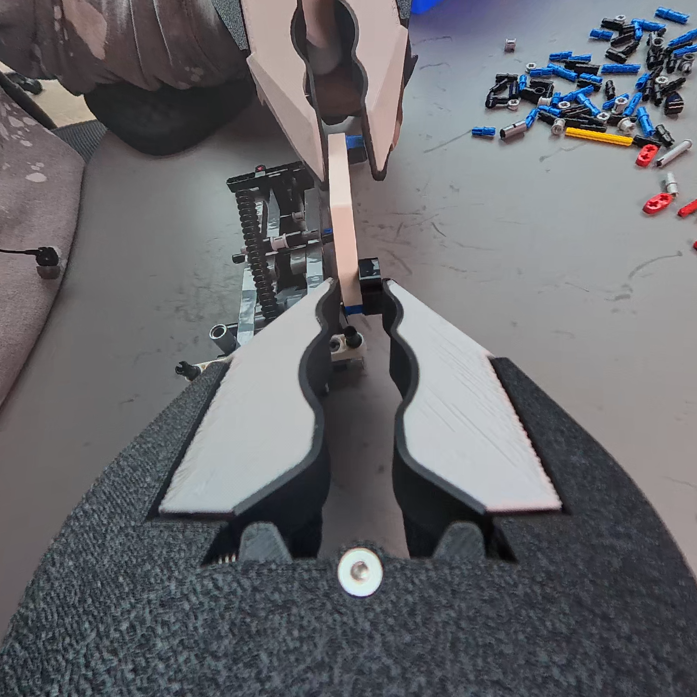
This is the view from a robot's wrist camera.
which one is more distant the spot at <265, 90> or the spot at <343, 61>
The spot at <343, 61>
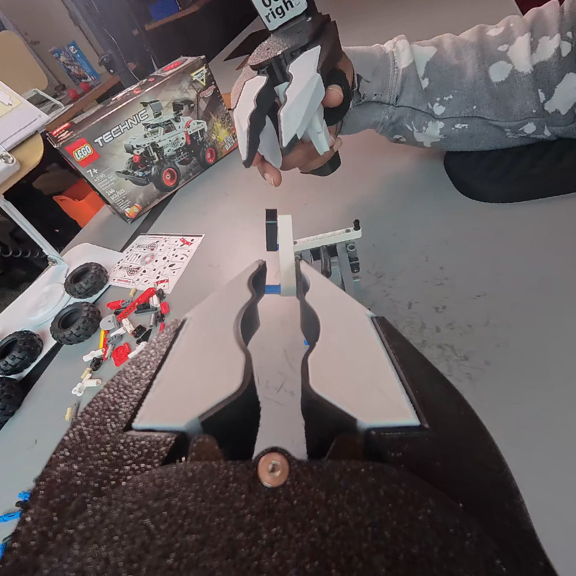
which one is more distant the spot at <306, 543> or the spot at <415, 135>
The spot at <415, 135>
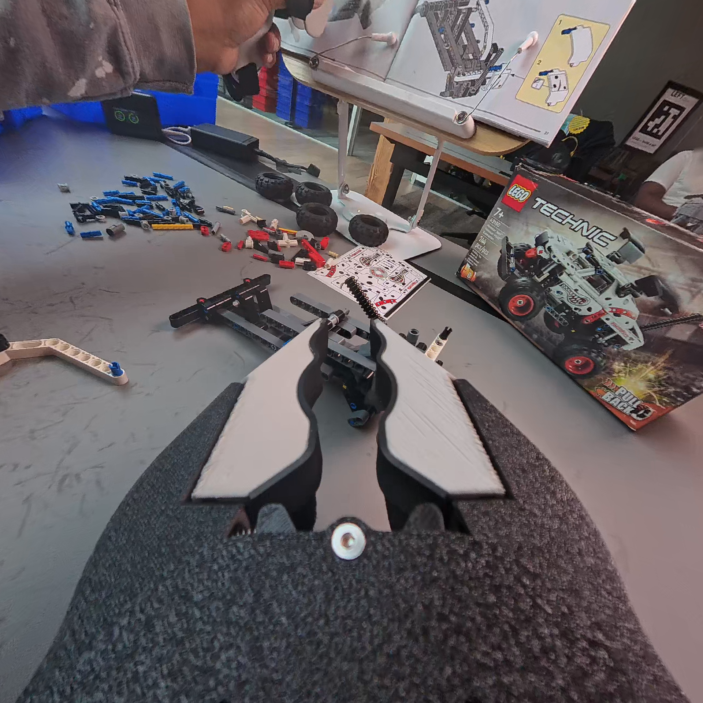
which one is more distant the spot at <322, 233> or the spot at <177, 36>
The spot at <322, 233>
